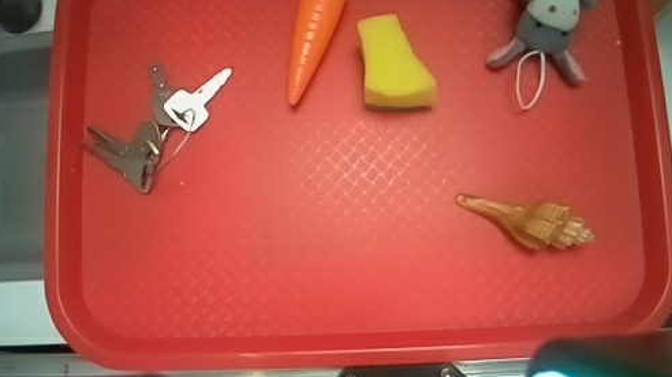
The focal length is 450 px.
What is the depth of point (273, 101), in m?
0.30
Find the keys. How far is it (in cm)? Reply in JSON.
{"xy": [156, 127], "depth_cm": 30.2}
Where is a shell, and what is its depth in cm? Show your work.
Location: (530, 224)
Edge pixels: (522, 248), (526, 204)
Span in the image = sqrt((526 - 522)^2 + (248 - 204)^2) = 44 px
Actual span: about 2.8 cm
Distance = focal length * actual span / span in the image = 450 * 2.8 / 44 = 28.6 cm
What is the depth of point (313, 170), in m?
0.30
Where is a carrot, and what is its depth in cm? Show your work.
Location: (316, 10)
Edge pixels: (298, 9), (340, 19)
Span in the image = sqrt((340 - 298)^2 + (19 - 9)^2) = 43 px
Actual span: about 2.7 cm
Distance = focal length * actual span / span in the image = 450 * 2.7 / 43 = 28.3 cm
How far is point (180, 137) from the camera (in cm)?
30.2
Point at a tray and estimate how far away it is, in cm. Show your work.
Location: (362, 321)
Edge pixels: (48, 150), (665, 129)
Span in the image = sqrt((665 - 48)^2 + (150 - 129)^2) = 617 px
Actual span: about 41.2 cm
Distance = focal length * actual span / span in the image = 450 * 41.2 / 617 = 30.0 cm
